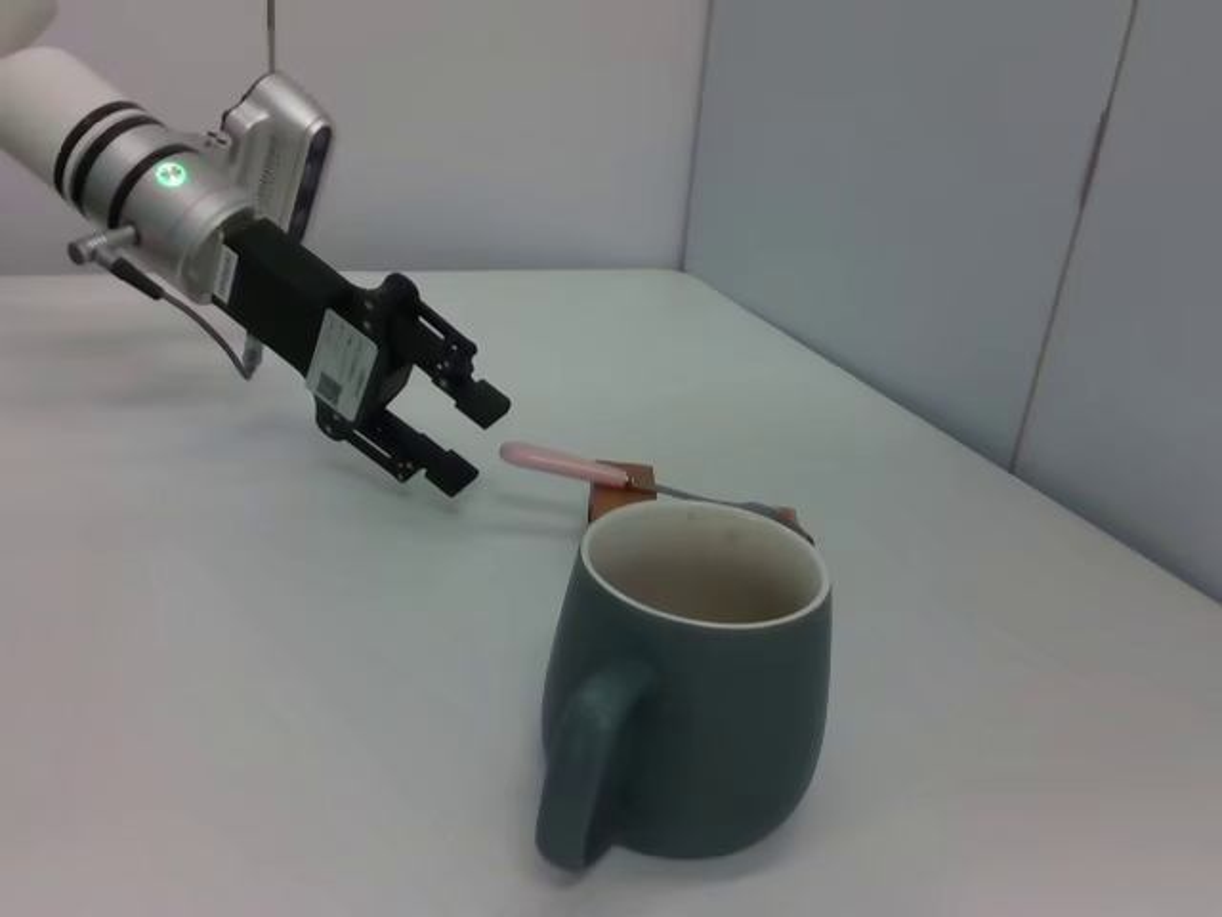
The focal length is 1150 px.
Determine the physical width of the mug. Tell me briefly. Roughly 4 inches.
